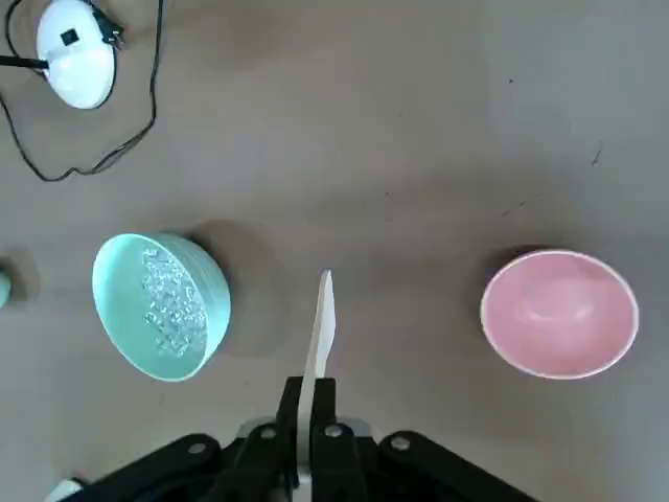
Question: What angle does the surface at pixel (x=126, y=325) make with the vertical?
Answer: 15 deg

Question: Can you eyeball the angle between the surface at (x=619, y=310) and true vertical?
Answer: 28 deg

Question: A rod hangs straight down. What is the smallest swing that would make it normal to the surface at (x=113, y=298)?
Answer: 80 deg

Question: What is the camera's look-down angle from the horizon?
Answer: 60 deg

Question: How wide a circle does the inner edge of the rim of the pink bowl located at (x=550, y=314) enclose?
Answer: 4.3 inches

